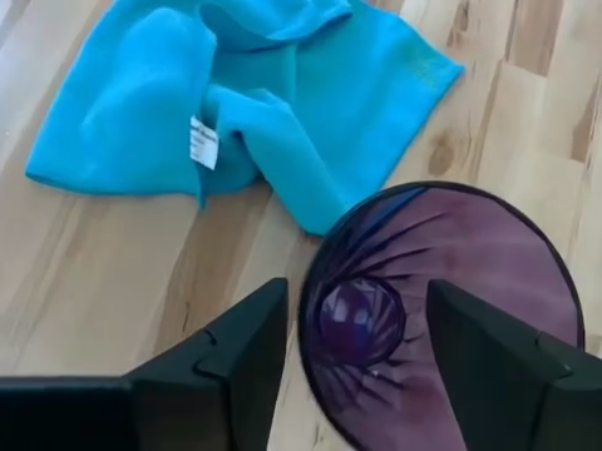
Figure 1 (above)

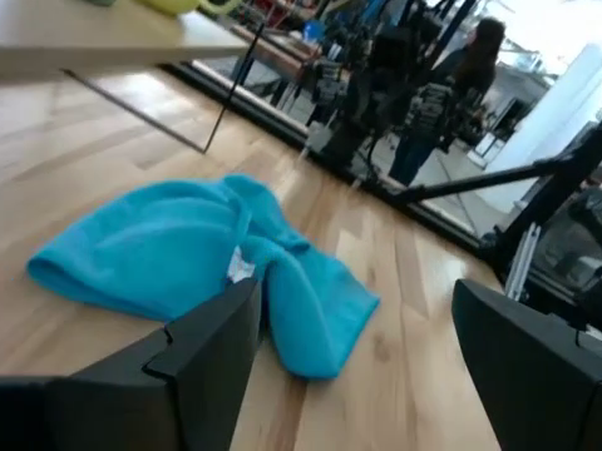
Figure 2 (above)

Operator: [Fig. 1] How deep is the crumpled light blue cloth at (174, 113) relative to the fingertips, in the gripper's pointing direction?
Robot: 15.8 centimetres
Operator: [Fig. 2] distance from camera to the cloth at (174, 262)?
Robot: 28.4 centimetres
